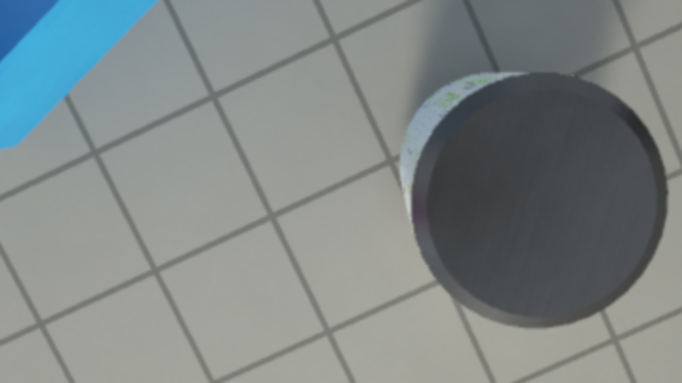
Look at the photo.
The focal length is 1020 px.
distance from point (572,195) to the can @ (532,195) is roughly 1.0 centimetres
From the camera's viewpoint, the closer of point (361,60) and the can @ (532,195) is the can @ (532,195).
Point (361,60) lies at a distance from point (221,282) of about 9.8 centimetres.
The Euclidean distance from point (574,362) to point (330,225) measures 10.7 centimetres.
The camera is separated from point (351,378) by 38.9 centimetres.
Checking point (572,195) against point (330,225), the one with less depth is point (572,195).
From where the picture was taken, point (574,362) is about 38.5 centimetres away.
